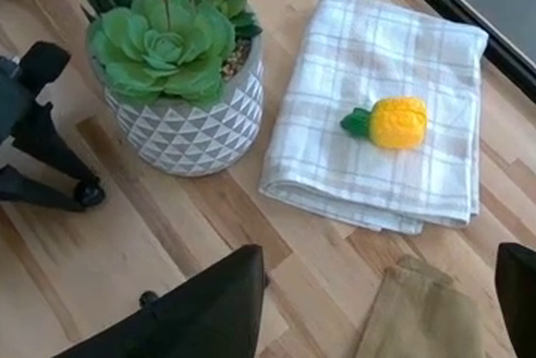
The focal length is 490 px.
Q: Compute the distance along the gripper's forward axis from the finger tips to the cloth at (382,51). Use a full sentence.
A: The along-axis distance from the fingertips to the cloth at (382,51) works out to 44 cm.
